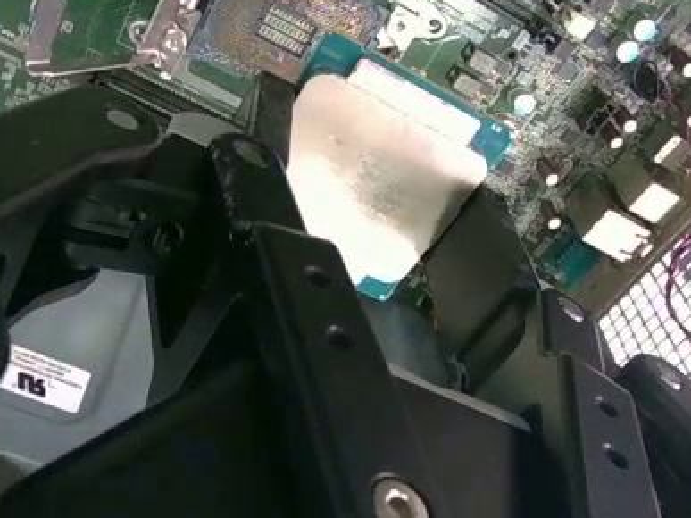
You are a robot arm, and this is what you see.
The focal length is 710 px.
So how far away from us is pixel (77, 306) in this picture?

Its depth is about 23.8 centimetres.

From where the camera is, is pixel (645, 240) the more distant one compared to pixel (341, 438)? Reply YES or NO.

YES.

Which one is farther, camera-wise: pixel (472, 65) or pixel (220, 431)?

That would be pixel (472, 65).

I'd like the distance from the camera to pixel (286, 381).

I'd say 7.4 centimetres.

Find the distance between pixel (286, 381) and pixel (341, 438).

About 1.0 centimetres apart.

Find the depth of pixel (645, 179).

Roughly 27.2 centimetres.

